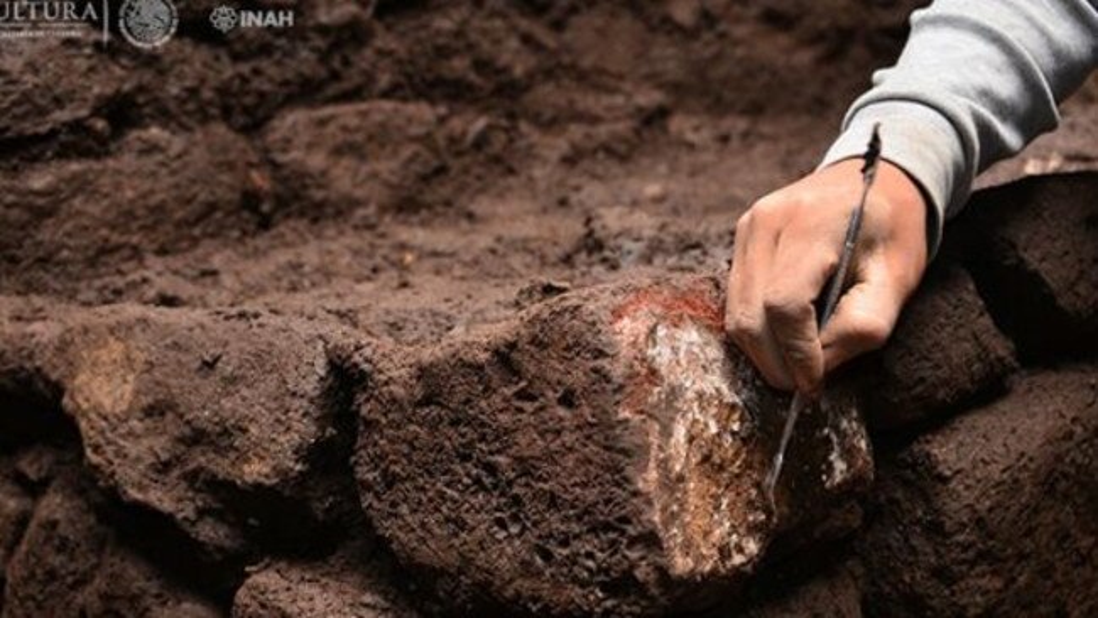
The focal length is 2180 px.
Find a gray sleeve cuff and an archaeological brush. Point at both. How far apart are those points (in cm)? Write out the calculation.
Gray sleeve cuff: at (913, 154), depth ≈ 97.0 cm
Archaeological brush: at (828, 306), depth ≈ 93.3 cm
Difference in the image plane ≈ 8.0 cm
Depth difference = 97.0 − 93.3 = 3.7 cm
Total distance = √(difference in the image plane² + depth difference²) = √(8.0² + 3.7²) = 8.8 cm
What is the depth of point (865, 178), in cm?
94.4
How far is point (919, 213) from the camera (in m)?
0.966
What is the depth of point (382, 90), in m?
1.349
